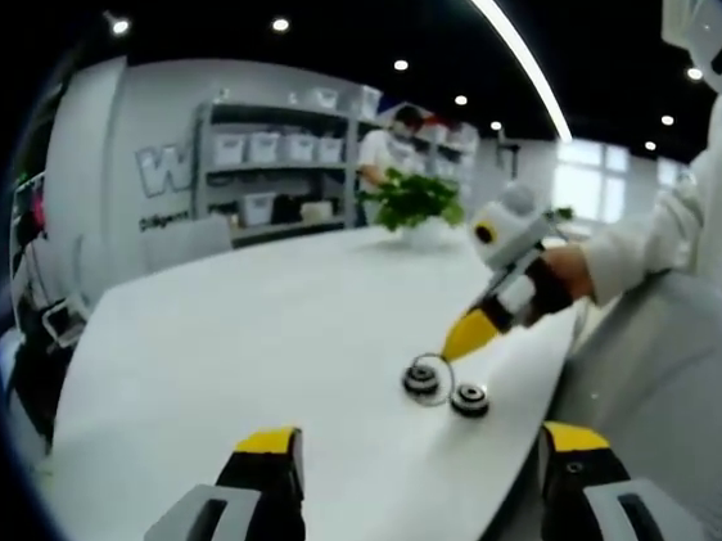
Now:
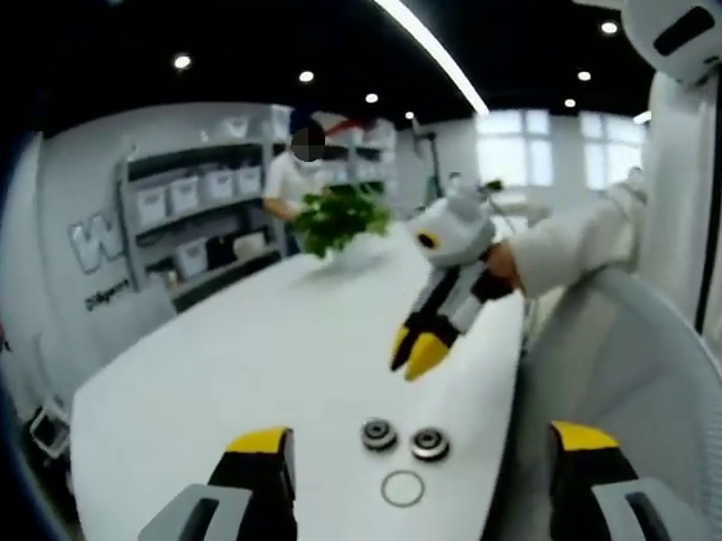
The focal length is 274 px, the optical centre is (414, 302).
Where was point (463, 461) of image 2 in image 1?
[500, 425]
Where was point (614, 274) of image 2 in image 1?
[674, 277]
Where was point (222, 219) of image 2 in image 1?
[296, 180]
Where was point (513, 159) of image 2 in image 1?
[587, 192]
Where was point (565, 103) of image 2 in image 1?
[646, 145]
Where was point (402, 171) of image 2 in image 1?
[479, 177]
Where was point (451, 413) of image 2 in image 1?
[496, 379]
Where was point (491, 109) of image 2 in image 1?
[574, 137]
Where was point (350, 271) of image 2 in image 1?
[415, 250]
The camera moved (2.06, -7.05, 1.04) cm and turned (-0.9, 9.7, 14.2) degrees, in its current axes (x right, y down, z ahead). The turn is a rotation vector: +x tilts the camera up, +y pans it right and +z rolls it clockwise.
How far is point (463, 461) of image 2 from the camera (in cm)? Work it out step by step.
Match in image 1: (500, 425)
Lens distortion: too large to triangulate
Depth by eye ≈ 25.6 cm
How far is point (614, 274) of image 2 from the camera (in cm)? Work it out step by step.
Match in image 1: (674, 277)
Lens distortion: too large to triangulate
Depth by eye ≈ 24.1 cm
